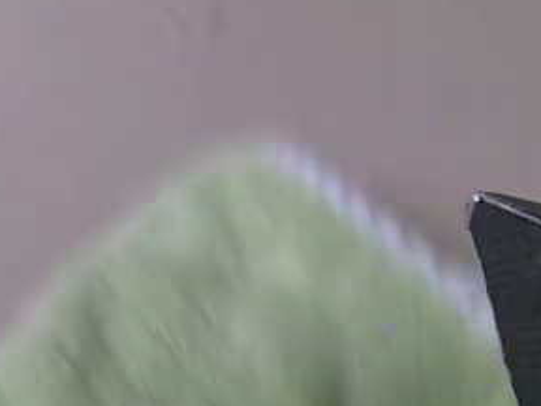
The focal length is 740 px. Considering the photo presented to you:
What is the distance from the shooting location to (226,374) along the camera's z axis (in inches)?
7.09

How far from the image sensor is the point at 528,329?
95mm

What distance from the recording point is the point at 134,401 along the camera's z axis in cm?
17.7

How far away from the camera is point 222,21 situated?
0.33 m

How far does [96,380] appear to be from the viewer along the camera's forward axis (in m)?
0.18
